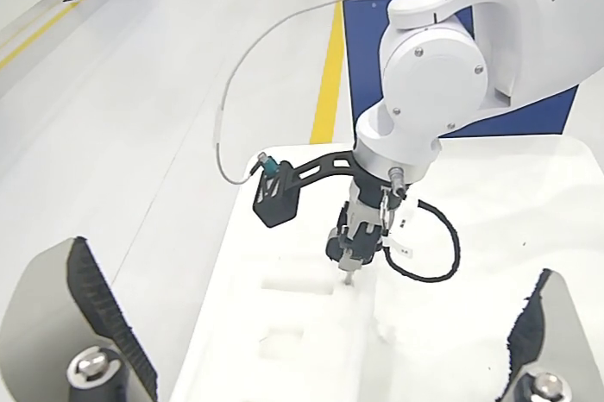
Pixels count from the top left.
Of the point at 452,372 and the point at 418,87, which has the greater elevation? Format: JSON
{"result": "point at 418,87"}
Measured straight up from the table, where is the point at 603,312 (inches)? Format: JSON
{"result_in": 0.0}
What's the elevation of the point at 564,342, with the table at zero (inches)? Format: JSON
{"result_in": 14.4}
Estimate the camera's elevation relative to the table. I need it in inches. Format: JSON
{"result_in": 18.1}
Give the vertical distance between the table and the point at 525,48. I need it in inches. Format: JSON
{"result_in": 12.7}
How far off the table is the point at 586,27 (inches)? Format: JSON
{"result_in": 13.1}
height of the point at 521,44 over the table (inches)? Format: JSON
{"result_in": 12.8}
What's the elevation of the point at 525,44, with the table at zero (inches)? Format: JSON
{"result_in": 12.8}
